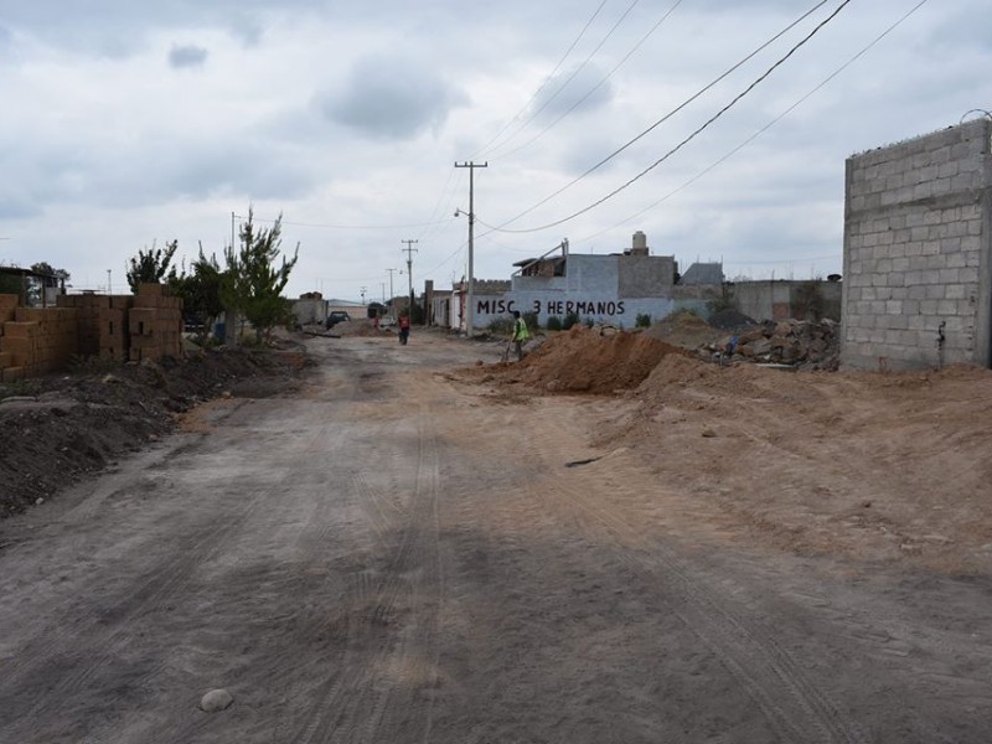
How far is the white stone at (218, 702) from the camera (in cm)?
403.9
